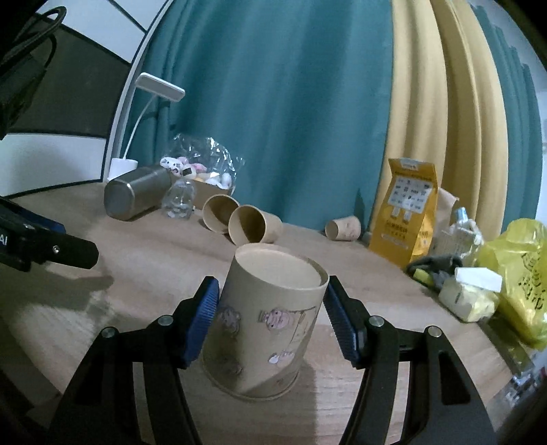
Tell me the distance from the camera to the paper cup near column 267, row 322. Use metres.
Around 0.091 metres.
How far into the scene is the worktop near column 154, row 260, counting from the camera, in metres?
Around 0.222 metres.
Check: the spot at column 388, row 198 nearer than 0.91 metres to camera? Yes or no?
Yes.
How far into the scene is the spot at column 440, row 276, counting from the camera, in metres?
Around 0.311 metres.
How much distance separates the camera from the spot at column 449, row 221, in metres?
Around 0.429 metres.
